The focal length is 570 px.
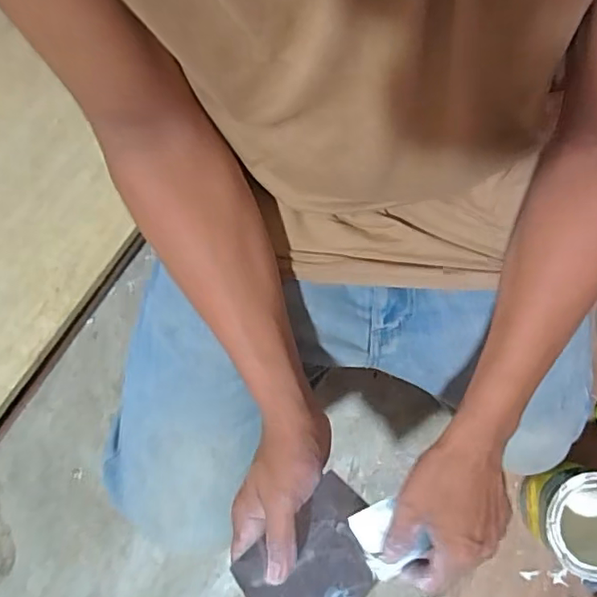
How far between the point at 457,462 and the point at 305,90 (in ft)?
0.881

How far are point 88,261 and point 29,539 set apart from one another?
35.7 centimetres

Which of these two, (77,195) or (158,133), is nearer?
(158,133)

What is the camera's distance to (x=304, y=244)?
0.483 meters

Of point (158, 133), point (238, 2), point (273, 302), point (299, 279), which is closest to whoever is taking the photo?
point (238, 2)

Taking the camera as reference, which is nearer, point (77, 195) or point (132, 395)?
point (132, 395)

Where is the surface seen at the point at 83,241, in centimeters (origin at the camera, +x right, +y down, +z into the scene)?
(-26.5, -7.3, 77.5)

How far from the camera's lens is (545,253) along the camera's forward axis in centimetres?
36.4

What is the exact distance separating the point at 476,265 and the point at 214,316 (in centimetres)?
23.1

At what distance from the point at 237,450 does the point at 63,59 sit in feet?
0.958

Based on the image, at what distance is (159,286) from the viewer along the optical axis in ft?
1.615

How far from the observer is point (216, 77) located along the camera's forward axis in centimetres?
35.1

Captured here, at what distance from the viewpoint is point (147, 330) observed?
1.609ft

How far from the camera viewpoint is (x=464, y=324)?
531mm

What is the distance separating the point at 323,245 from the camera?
486 mm

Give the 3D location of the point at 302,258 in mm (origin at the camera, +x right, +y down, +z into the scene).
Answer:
(7, -34, 484)

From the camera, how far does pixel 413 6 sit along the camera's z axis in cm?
25.2

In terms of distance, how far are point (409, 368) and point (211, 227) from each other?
236mm

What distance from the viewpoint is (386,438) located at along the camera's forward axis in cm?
74.1

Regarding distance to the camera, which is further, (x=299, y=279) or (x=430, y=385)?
(x=430, y=385)

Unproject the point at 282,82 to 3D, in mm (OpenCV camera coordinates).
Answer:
(-8, -131, 347)

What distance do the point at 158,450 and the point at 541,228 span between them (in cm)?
33.1

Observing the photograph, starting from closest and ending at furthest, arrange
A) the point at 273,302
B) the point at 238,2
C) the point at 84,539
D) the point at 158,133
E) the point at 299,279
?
the point at 238,2, the point at 158,133, the point at 273,302, the point at 299,279, the point at 84,539
